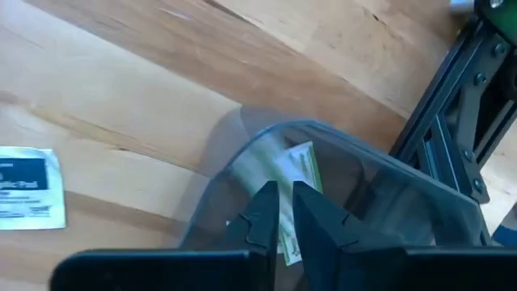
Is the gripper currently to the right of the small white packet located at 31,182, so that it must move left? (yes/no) Yes
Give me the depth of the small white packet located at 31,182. 152 millimeters
